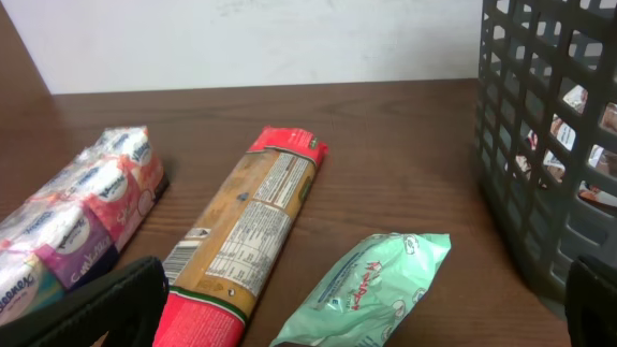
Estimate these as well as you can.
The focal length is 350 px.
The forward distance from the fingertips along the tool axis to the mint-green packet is 0.089m.
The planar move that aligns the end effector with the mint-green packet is 0.023m to the right and 0.105m down.
